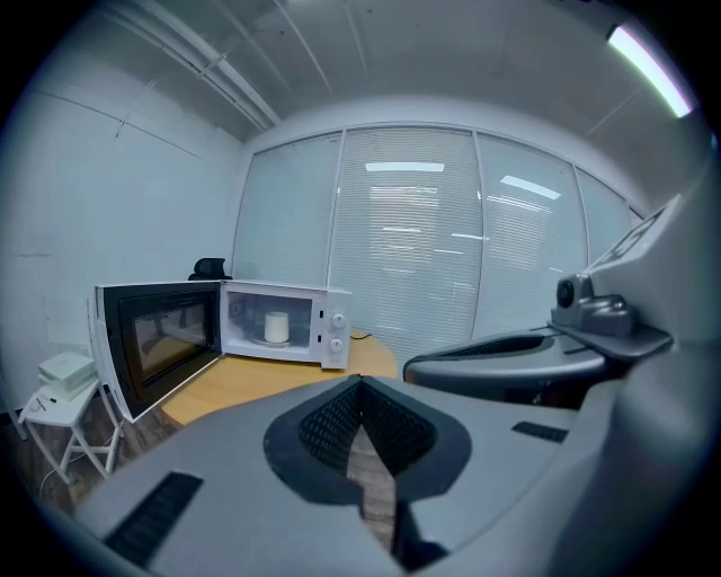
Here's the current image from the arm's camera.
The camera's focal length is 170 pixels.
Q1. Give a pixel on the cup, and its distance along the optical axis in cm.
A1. [276, 327], 53.8 cm

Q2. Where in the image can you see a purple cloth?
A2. not in view

